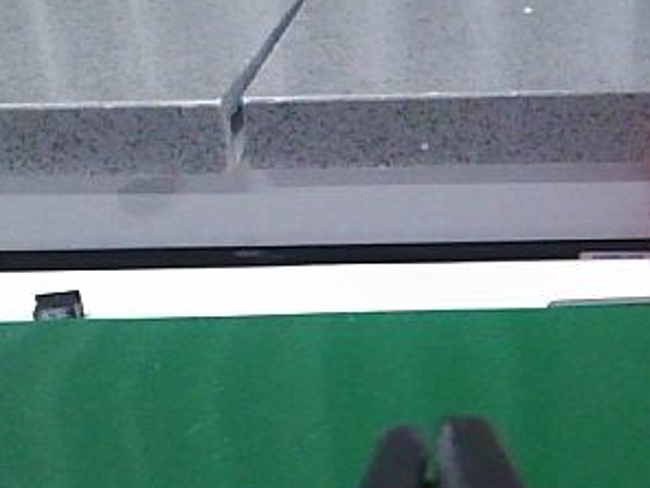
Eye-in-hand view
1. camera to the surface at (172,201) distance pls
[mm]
About 578 millimeters from the camera.
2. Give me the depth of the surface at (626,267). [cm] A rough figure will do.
About 55 centimeters.
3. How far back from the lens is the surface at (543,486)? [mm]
Its depth is about 296 millimeters.
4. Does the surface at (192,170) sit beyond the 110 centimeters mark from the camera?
no
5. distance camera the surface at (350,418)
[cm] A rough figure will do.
The depth is 33 centimeters.
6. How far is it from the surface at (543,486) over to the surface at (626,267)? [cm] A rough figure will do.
Estimated: 28 centimeters.
